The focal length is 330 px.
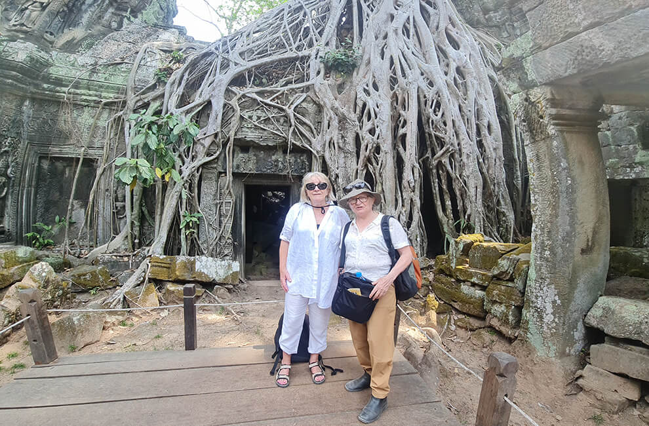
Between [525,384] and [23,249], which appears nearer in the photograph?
[525,384]

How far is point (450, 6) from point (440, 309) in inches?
193

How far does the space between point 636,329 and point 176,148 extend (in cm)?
532

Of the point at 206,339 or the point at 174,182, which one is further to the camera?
the point at 174,182

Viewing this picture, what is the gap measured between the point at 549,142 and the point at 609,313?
1191 millimetres

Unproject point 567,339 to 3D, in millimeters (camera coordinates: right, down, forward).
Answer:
(1677, 876, 2303)

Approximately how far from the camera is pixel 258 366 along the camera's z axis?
212cm

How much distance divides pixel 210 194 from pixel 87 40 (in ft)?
13.4

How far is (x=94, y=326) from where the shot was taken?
3484 millimetres

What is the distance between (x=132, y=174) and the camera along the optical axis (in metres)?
4.14

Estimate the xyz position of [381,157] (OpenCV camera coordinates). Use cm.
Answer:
(80, -78, 468)

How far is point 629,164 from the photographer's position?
144 inches

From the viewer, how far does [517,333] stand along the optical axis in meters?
2.62

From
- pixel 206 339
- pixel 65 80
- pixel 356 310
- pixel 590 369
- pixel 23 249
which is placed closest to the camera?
pixel 356 310

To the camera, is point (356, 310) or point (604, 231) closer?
point (356, 310)

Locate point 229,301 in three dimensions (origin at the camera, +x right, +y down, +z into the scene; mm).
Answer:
(-1319, 1228, 4645)

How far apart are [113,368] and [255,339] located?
1.62 metres

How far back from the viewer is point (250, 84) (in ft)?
18.3

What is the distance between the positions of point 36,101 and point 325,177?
6462mm

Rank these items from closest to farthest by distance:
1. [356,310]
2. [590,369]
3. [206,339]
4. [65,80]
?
[356,310] → [590,369] → [206,339] → [65,80]

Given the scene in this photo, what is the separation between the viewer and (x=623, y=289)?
93.5 inches

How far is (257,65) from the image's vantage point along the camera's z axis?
5.64m

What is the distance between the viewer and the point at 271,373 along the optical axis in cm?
201
